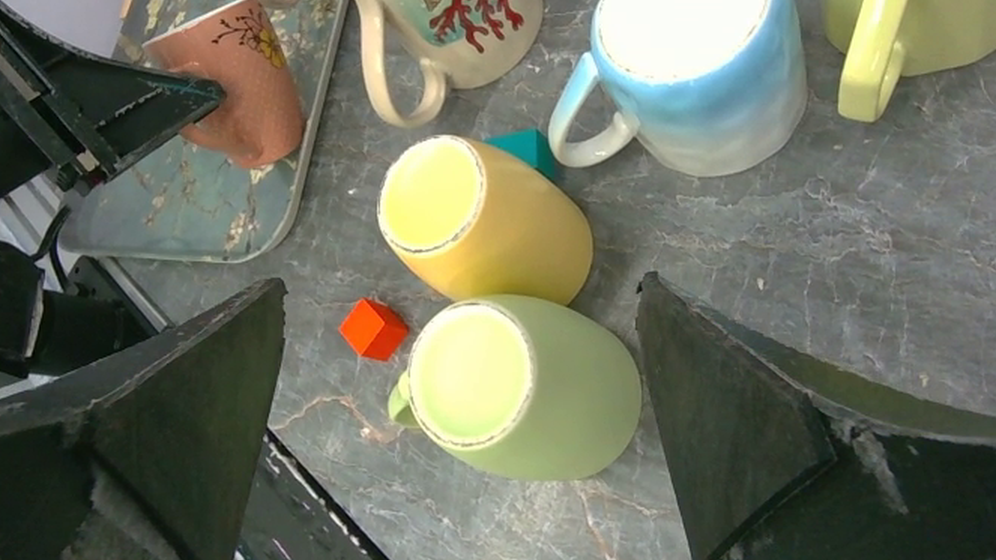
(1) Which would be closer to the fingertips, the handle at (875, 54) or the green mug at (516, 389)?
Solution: The green mug
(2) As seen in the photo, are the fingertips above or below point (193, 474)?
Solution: Above
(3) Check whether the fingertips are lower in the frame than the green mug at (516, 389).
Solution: No
